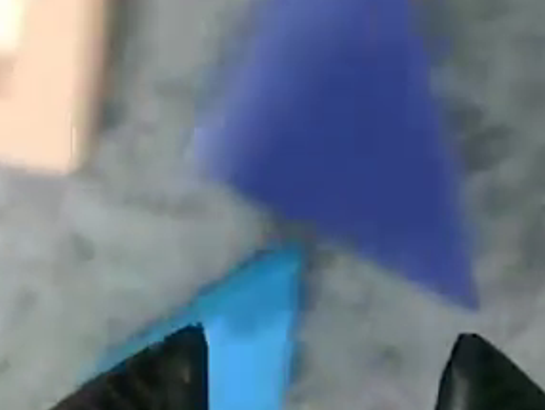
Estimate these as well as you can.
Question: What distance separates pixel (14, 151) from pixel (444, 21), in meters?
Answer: It's about 0.059 m.

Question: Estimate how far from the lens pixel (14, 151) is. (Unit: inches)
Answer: 4.5 in from the camera.

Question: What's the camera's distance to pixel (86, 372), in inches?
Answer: Approximately 5.8 in.

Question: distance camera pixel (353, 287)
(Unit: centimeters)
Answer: That's 13.4 cm.

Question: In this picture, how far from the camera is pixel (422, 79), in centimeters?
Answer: Roughly 11.3 cm.

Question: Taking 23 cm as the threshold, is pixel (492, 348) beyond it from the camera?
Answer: no

